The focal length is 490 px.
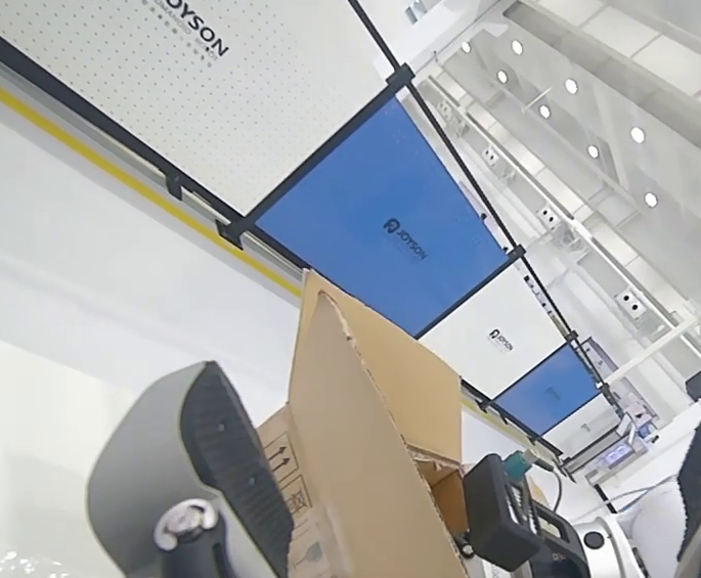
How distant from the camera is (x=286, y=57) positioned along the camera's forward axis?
225.7 centimetres

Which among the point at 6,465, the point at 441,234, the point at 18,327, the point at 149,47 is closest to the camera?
the point at 6,465

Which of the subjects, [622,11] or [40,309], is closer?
[40,309]

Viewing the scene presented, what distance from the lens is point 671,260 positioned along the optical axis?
24.983ft

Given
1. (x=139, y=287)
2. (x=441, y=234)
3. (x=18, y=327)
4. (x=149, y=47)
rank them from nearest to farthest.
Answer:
(x=18, y=327)
(x=139, y=287)
(x=149, y=47)
(x=441, y=234)

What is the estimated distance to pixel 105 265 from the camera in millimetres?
1766

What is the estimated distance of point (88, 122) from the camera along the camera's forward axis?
2339 mm

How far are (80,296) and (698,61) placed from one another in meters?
8.066

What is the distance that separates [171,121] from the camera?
2.315m

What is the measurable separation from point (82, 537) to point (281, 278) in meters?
2.505

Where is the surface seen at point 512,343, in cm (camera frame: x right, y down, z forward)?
(132.8, 42.7, 393.0)

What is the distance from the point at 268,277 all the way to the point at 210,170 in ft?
1.863

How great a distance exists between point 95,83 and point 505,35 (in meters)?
8.514

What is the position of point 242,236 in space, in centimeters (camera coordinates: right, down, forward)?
(-53.6, -25.5, 273.7)

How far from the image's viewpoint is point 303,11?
7.102 ft

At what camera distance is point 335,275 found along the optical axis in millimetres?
3063

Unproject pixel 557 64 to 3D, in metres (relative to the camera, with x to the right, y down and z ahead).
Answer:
(3.417, -3.808, 8.286)

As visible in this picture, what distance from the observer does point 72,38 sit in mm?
2051

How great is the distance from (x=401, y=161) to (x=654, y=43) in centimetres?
664.1

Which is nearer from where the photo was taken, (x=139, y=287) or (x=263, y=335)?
(x=139, y=287)

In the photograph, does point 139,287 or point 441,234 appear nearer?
point 139,287

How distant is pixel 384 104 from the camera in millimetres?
2479

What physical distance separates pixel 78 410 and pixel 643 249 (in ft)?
30.082
